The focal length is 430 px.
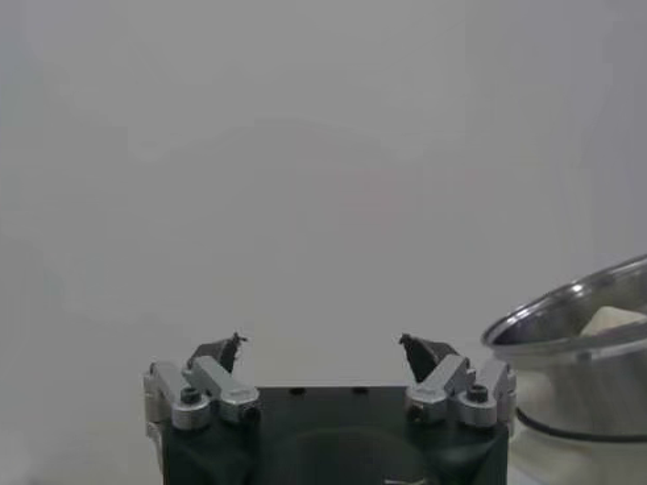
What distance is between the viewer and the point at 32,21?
58.4 centimetres

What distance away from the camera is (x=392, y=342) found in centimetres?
64.2

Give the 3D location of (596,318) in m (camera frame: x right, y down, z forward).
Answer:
(0.271, 0.075, 0.445)

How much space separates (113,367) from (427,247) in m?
0.488

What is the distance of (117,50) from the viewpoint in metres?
0.598

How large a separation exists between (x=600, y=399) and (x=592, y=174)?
1.693ft

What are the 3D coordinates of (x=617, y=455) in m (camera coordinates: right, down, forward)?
(0.191, 0.139, 0.291)

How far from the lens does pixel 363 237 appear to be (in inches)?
25.20

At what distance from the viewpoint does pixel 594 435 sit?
295 mm

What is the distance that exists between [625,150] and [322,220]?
1.622 feet

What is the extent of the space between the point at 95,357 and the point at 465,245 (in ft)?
1.858

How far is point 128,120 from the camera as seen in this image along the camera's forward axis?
0.602 metres

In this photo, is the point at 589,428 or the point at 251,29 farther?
the point at 251,29

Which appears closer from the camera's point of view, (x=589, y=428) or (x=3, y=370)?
(x=589, y=428)

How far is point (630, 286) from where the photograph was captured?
491mm

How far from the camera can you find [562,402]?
0.309m

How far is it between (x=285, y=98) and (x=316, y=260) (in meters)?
0.239

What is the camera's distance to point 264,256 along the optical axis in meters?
0.623

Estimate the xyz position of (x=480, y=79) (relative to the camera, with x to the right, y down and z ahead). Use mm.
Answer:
(234, -244, 662)

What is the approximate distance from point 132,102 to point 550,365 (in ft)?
1.950

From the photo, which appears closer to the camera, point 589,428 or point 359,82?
point 589,428
